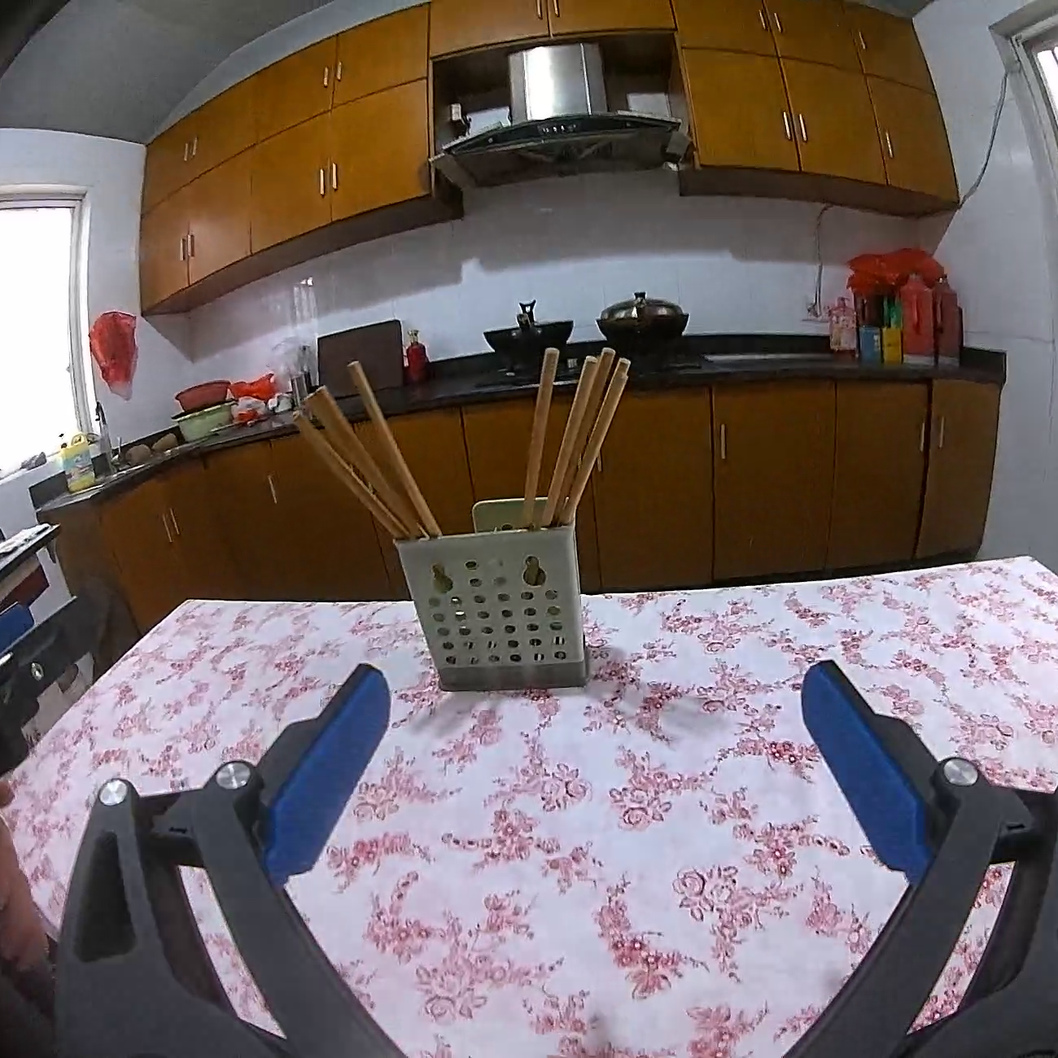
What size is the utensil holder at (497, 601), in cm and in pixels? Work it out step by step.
Physical span ≈ 15.3 cm
Edge pixels: (482, 502), (500, 689)
Span in pixels = √((500 - 482)² + (689 - 502)²) = 188 px
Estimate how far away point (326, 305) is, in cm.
181.0
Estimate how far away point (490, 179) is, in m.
1.551
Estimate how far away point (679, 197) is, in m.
1.647
